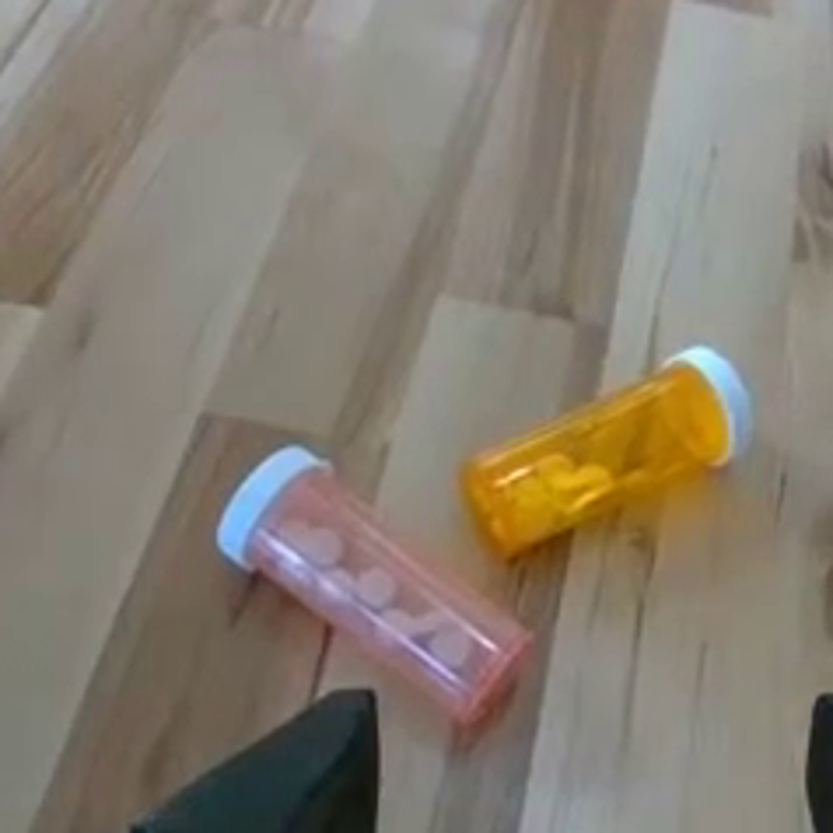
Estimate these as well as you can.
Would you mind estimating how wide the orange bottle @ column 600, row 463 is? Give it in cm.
Approximately 2.3 cm.
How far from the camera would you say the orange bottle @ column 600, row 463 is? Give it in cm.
Approximately 25.2 cm.
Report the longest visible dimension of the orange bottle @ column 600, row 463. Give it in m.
Approximately 0.066 m.
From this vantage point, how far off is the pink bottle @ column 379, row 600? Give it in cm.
Approximately 22.8 cm.
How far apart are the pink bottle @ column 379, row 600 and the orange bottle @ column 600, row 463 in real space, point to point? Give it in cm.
Approximately 6.0 cm.
